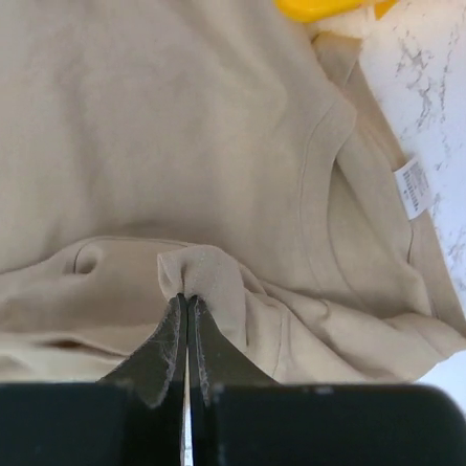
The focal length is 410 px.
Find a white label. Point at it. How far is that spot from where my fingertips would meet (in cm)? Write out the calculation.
Where the fingertips would meet: at (188, 309), depth ≈ 14.9 cm
White label: at (411, 177), depth ≈ 23.8 cm
Forward = object depth − fingertip depth = 23.8 − 14.9 = 8.9 cm
Right of the fingertips ≈ 12.9 cm
Down from the fingertips ≈ -6.5 cm
Straight-line distance = √(forward² + right² + down²) = √(8.9² + 12.9² + (-6.5)²) = 17.0 cm
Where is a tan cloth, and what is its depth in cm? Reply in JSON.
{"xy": [31, 128], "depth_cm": 26.1}
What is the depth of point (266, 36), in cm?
24.4
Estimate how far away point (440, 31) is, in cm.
23.9
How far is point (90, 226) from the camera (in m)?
0.270
